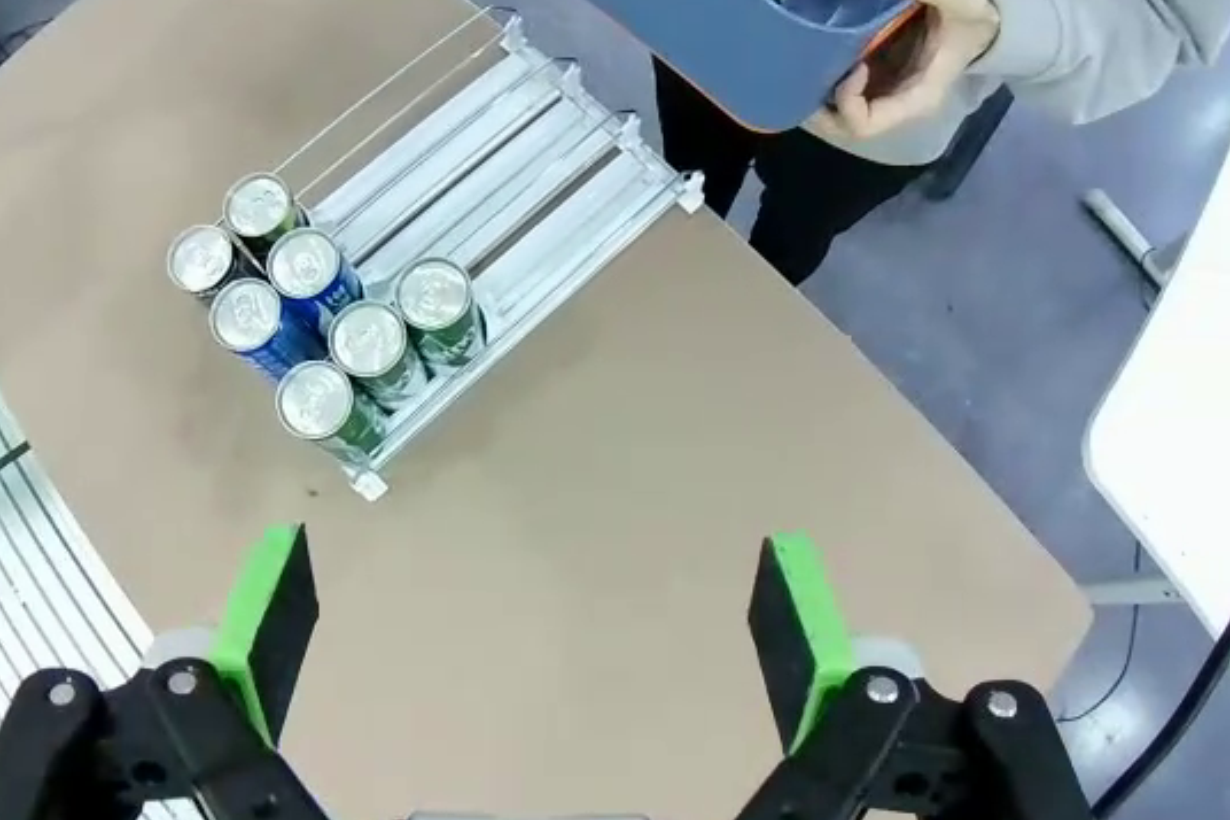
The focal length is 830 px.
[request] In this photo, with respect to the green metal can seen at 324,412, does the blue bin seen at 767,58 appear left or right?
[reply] Right
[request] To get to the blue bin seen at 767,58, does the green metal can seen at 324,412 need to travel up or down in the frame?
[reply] Up
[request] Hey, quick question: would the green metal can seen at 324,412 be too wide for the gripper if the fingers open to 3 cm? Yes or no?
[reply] Yes
